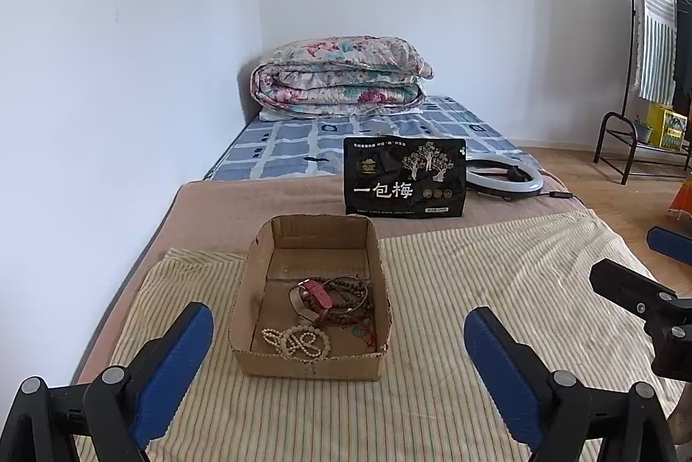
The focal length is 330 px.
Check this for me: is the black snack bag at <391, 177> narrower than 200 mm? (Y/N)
Y.

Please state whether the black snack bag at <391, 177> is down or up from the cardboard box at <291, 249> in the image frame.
Up.

